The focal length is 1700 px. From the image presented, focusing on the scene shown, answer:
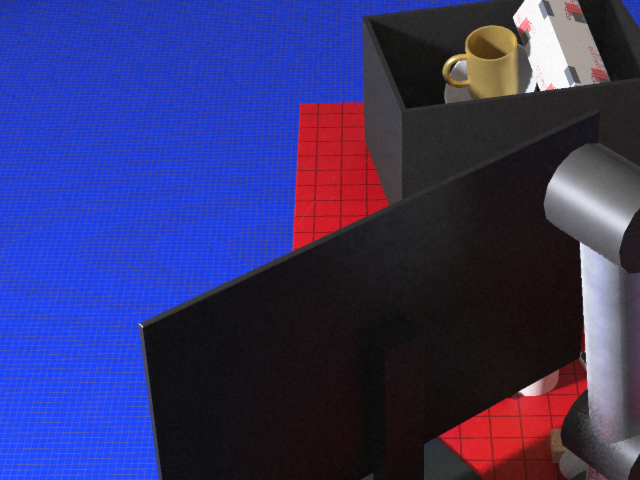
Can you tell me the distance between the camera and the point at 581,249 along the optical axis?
169.7 cm

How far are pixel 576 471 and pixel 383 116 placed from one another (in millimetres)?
648

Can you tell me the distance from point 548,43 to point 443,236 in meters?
0.667

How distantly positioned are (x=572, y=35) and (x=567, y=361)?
54.2 cm

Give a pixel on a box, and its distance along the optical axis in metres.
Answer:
(559, 44), 2.377 metres

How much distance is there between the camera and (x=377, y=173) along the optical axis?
2.552 meters

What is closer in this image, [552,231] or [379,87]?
[552,231]

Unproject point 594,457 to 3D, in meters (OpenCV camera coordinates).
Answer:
(0.304, 0.241, 1.882)

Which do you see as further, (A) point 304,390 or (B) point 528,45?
(B) point 528,45

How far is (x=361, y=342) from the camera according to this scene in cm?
183.0

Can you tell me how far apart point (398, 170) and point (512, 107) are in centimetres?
18.3

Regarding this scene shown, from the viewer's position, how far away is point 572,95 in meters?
2.324

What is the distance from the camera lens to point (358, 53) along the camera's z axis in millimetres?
4550

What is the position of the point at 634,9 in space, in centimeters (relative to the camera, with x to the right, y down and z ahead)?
(86.7, -63.5, 468.3)

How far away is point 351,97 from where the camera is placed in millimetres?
4382

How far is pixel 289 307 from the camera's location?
5.677ft

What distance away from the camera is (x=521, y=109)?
2.322m

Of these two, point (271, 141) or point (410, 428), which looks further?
point (271, 141)
